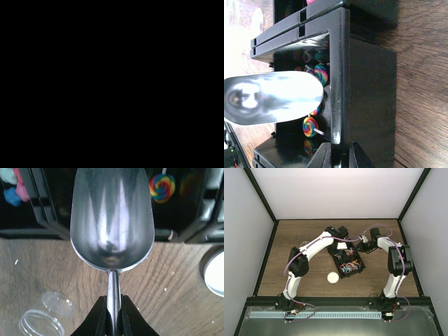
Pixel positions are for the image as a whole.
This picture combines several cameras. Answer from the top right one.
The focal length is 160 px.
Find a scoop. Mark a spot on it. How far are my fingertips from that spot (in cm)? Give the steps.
Where the fingertips would meet: at (339, 151), depth ≈ 9.5 cm
Scoop: at (272, 102), depth ≈ 17.7 cm
Forward = object depth − fingertip depth = 17.7 − 9.5 = 8.2 cm
Right of the fingertips ≈ -7.3 cm
Down from the fingertips ≈ -2.5 cm
Distance = √(forward² + right² + down²) = √(8.2² + (-7.3)² + (-2.5)²) = 11.3 cm
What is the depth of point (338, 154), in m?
0.083
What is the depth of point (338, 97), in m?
0.081
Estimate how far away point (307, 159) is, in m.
0.154
